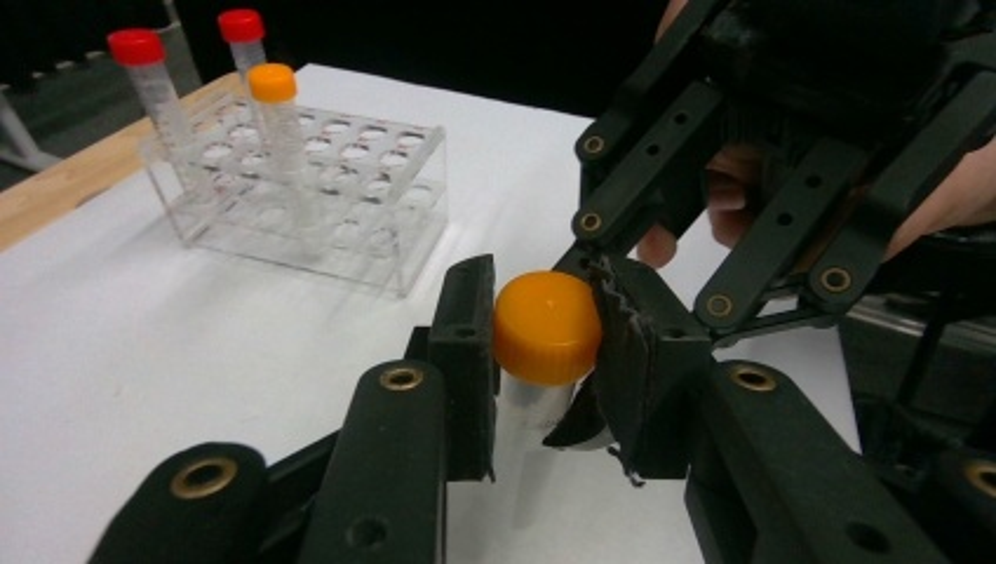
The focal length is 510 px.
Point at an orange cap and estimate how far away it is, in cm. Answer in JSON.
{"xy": [548, 325], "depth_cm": 9.1}
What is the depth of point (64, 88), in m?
1.791
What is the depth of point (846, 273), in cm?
10.5
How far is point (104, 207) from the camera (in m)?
0.353
